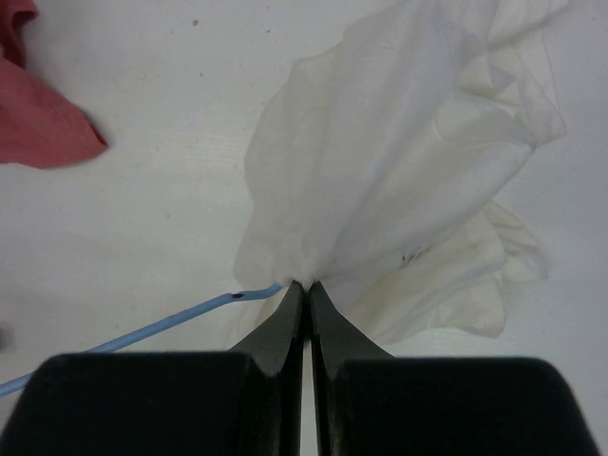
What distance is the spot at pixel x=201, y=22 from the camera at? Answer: Maybe 0.34 m.
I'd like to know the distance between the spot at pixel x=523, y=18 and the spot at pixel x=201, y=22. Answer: Approximately 0.27 m.
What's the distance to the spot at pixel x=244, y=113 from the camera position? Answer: 0.34 m from the camera.
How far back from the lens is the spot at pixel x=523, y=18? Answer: Roughly 0.29 m from the viewpoint.
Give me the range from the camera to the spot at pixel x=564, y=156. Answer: I'd estimate 0.30 m.
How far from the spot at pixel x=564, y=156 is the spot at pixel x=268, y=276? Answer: Around 0.27 m.
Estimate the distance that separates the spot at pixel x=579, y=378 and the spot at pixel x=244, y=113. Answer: 0.38 m
